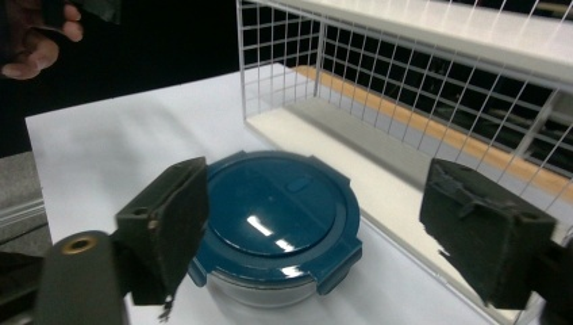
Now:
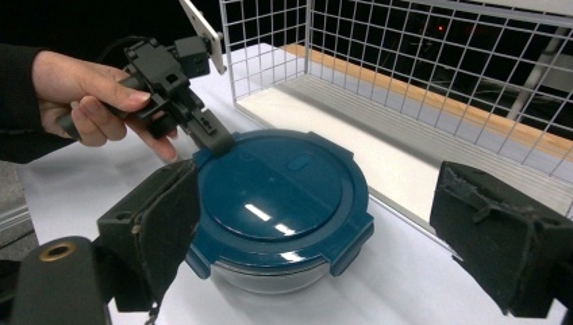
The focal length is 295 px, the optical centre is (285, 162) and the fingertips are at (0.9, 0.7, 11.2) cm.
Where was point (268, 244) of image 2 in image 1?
[262, 259]
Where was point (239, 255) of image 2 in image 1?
[235, 267]
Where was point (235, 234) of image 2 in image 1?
[233, 248]
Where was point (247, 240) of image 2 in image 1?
[243, 254]
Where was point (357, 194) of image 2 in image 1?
[349, 218]
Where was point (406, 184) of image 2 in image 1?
[399, 212]
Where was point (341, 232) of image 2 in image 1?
[331, 252]
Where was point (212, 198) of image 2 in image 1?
[215, 211]
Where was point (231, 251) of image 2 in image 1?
[228, 263]
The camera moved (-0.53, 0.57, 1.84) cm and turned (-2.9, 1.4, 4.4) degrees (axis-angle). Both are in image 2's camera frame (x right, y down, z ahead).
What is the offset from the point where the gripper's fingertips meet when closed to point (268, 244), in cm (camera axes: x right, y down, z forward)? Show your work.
In image 1: (262, 259)
Lens distortion: small
Without the rotation = (262, 259) rotated by (2.9, -1.4, -4.4) degrees = (262, 245)
Parallax in x = 262 - 268 = -6 px, too small to triangulate
Depth by eye ≈ 18.8 cm
Right of the camera = (x - centre x) × depth / focal length = (268 - 285) × 18.8 / 295 = -1.1 cm
Down from the camera = (y - centre y) × depth / focal length = (244 - 162) × 18.8 / 295 = 5.2 cm
Offset = (right, down, depth) - fingertips = (-1.1, 5.2, 18.8) - (0.9, 0.7, 11.2) = (-2.0, 4.5, 7.6) cm
Would the fingertips close on that exact spot? no
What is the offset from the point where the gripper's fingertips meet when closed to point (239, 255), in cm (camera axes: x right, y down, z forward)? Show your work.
In image 1: (235, 267)
Lens distortion: small
Without the rotation = (235, 267) rotated by (2.9, -1.4, -4.4) degrees = (236, 255)
Parallax in x = 236 - 239 = -3 px, too small to triangulate
Depth by eye ≈ 18.1 cm
Right of the camera = (x - centre x) × depth / focal length = (239 - 285) × 18.1 / 295 = -2.8 cm
Down from the camera = (y - centre y) × depth / focal length = (255 - 162) × 18.1 / 295 = 5.7 cm
Offset = (right, down, depth) - fingertips = (-2.8, 5.7, 18.1) - (0.9, 0.7, 11.2) = (-3.7, 5.0, 6.9) cm
Would the fingertips close on that exact spot? no
